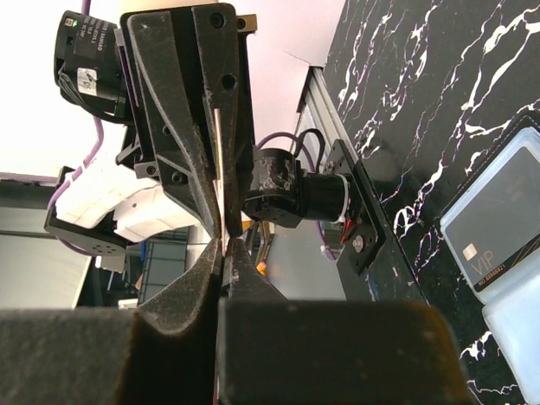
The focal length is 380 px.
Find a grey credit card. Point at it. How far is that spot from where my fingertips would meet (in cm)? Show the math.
Where the fingertips would meet: pixel (224, 245), depth ≈ 14.9 cm
Grey credit card: pixel (520, 210), depth ≈ 22.1 cm
Forward = object depth - fingertip depth = 22.1 - 14.9 = 7.2 cm
Right of the fingertips ≈ 17.2 cm
Down from the fingertips ≈ -1.2 cm
Total distance = √(forward² + right² + down²) = √(7.2² + 17.2² + (-1.2)²) = 18.7 cm
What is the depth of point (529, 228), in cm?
21.5
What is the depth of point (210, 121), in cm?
18.4
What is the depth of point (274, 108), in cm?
77.0
